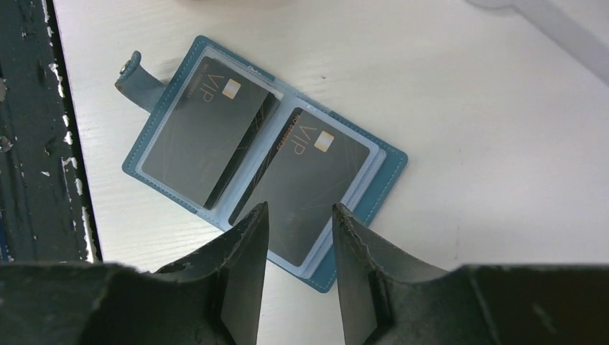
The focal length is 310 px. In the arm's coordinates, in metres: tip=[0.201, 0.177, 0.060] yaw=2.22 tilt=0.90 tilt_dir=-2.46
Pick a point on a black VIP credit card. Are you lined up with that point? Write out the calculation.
Black VIP credit card: at (225, 106)
Where the gripper would land if lowered vertically: (303, 201)
Offset right in the picture ≈ -0.050 m
Offset up in the picture ≈ 0.061 m
Picture right, in the arm's axes = (cos(yaw), sin(yaw)) = (cos(2.22), sin(2.22)) = (-0.605, 0.797)
Picture up, in the arm's axes = (-sin(yaw), cos(yaw)) = (-0.797, -0.605)
Move = offset right × picture right + offset up × picture up = -0.050 × (-0.605, 0.797) + 0.061 × (-0.797, -0.605) = (-0.018, -0.077) m
Goal = tip + move = (0.201, 0.177) + (-0.018, -0.077) = (0.183, 0.100) m
Length of the move = √((-0.018)² + (-0.077)²) = 0.079 m
Lined up (within 0.02 m)? 0.079 ≥ 0.02, so no
